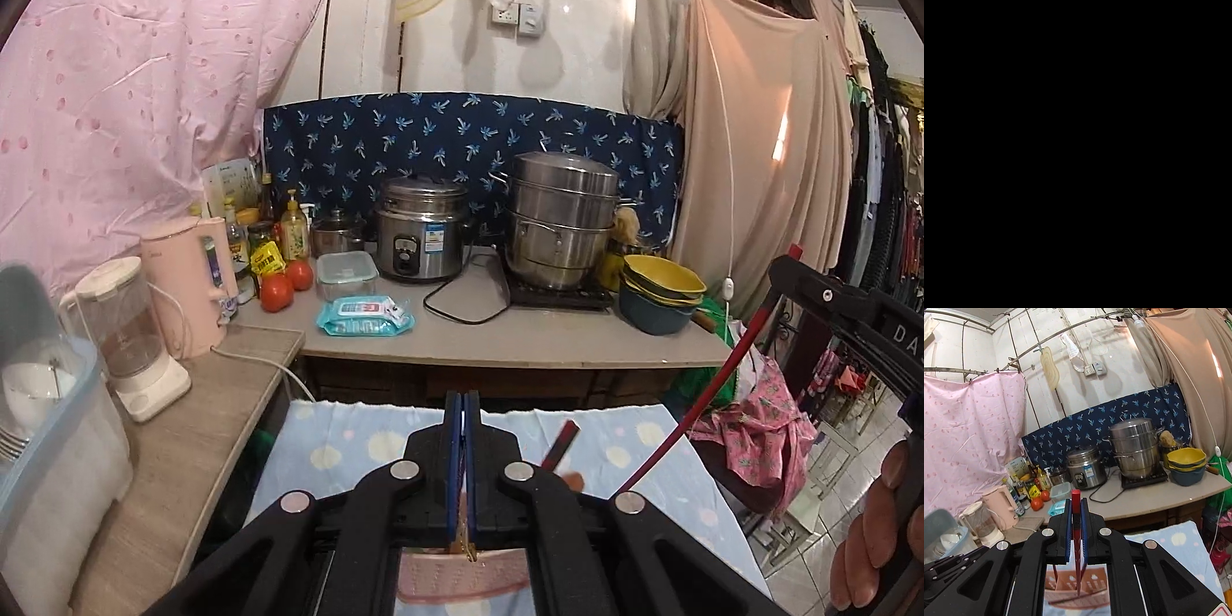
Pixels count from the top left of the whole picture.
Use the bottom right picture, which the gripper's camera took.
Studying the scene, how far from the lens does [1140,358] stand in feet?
3.048

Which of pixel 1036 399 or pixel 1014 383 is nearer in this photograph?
pixel 1014 383

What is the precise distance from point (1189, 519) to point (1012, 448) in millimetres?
1446

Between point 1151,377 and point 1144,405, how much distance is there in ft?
0.941

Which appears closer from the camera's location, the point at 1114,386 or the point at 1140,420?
the point at 1140,420

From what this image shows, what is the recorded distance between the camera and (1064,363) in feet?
3.607

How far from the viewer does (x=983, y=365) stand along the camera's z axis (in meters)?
1.035

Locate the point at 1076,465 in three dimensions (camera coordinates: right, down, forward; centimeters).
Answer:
(-0.8, 1.9, 94.8)

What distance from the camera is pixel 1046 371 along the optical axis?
987 millimetres

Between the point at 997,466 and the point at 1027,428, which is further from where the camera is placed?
the point at 1027,428

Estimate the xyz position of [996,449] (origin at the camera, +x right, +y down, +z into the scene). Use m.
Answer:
(-0.648, -0.104, 1.042)

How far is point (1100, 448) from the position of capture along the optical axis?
117.0 cm

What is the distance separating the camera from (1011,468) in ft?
3.785

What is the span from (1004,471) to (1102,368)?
118.6cm

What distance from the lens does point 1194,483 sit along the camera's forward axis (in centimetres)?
59.0

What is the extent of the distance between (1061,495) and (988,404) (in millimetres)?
914

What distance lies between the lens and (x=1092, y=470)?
3.069ft

